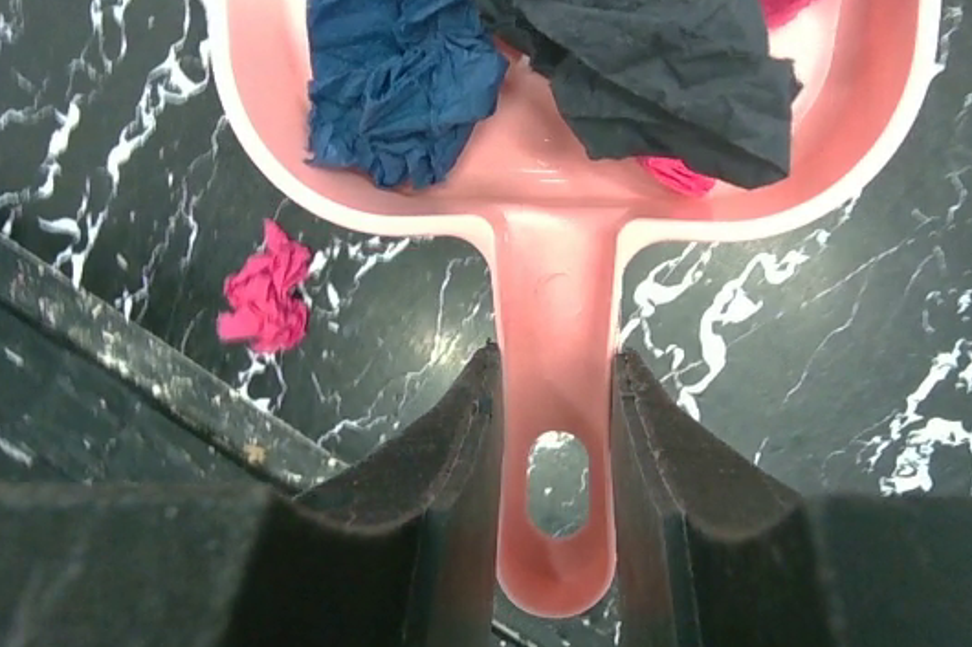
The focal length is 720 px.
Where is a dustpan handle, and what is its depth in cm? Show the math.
Position in the image: (552, 257)
Opposite edges: (553, 209), (553, 616)
Apparent size = 616 - 209 = 407 px
Physical size ≈ 8.2 cm
Distance = focal length · physical size / apparent size = 720 · 8.2 / 407 = 14.5 cm
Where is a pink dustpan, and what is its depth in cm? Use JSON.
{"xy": [556, 220], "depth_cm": 14.5}
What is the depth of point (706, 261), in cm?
39.8
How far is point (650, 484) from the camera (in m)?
0.082
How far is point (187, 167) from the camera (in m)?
0.395
